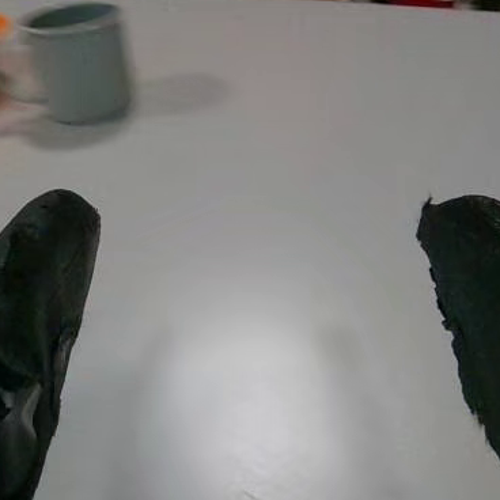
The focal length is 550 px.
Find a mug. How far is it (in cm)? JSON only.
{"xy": [61, 59], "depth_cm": 40.6}
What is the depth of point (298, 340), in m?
0.242
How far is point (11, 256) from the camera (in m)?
0.073
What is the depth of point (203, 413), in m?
0.217
